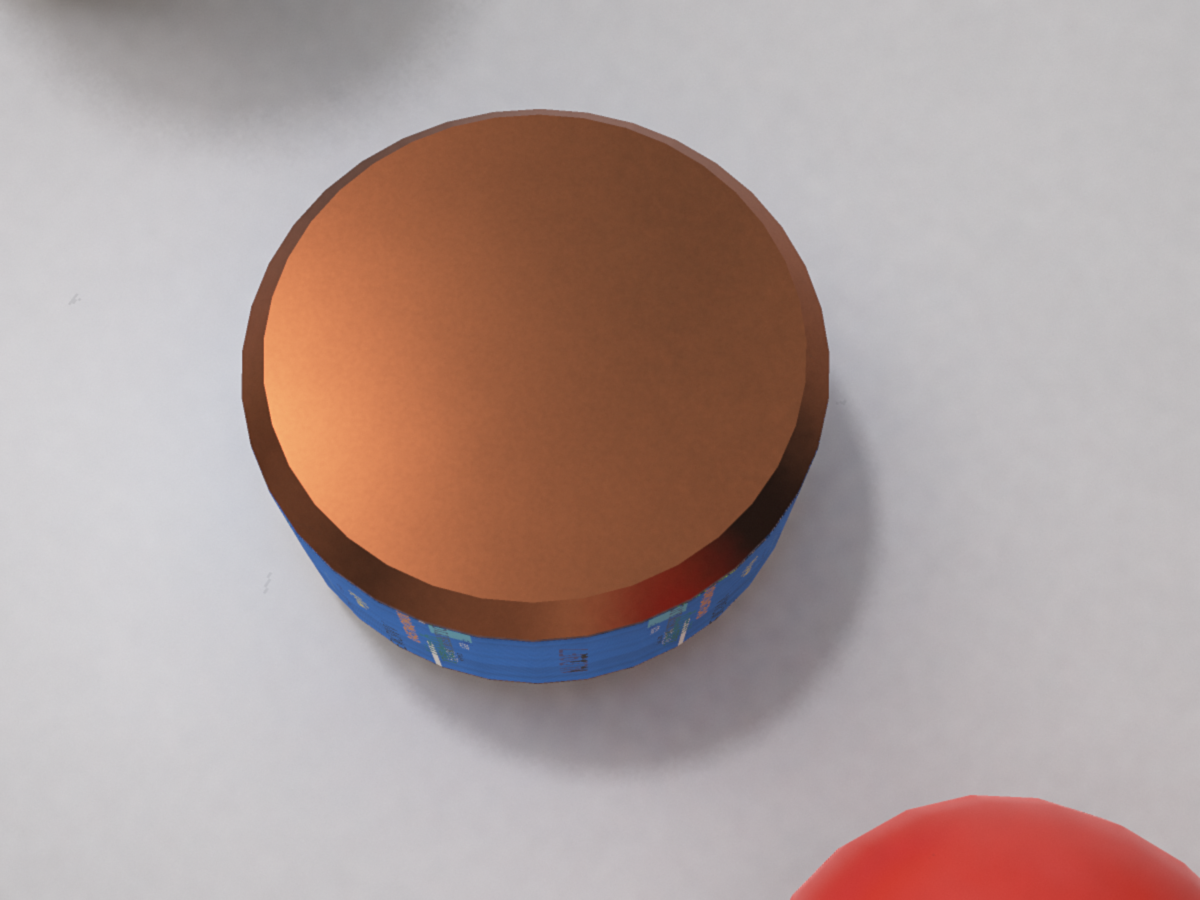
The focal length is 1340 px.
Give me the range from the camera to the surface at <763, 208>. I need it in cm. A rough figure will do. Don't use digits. Twenty centimetres
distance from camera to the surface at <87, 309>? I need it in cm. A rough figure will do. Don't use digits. Twenty-three centimetres
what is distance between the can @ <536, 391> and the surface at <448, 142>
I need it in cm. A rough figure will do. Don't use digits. Four centimetres
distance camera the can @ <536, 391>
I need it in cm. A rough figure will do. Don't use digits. Nineteen centimetres
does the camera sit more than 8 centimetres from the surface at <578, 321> Yes
